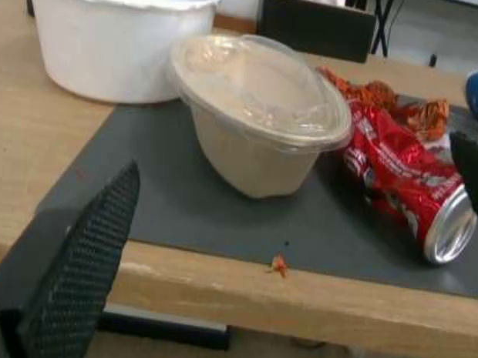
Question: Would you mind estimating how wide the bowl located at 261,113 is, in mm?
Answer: 170 mm.

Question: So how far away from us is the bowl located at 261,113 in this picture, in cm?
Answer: 26.8 cm.

